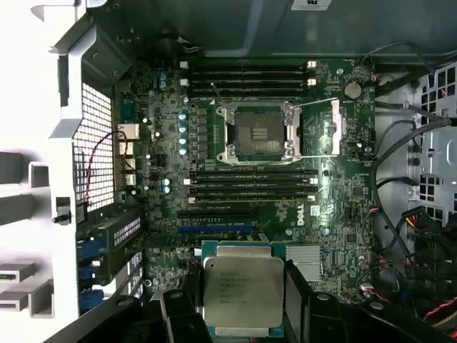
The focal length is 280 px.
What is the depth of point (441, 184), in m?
0.321
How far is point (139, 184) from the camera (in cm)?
33.5
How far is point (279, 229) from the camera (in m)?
0.348
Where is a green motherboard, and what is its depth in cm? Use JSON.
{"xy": [254, 149], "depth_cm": 34.0}
